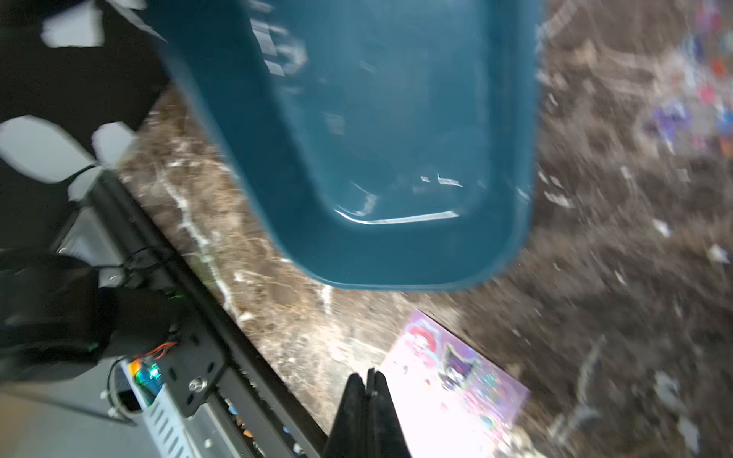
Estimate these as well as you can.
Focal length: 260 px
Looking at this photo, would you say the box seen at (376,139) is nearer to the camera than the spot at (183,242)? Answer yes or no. yes
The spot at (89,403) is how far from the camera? 300 millimetres
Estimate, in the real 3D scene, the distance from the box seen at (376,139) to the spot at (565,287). 162 millimetres
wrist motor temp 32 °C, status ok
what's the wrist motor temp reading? The wrist motor is at 32 °C.
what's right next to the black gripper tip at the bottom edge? A pink-purple sheet with cartoon pictures is next to the gripper tip.
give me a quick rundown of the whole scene Wrist-cam view looking down at a brown marble-patterned surface, with an empty-looking blue bin at the top and a blurry multicoloured patch at upper right. Dark robot hardware with wires runs along the left side, by some black material with white shapes. The picture is a bit blurry.
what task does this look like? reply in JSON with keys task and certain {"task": "possibly picking up a flat item and putting it in a container", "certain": false}
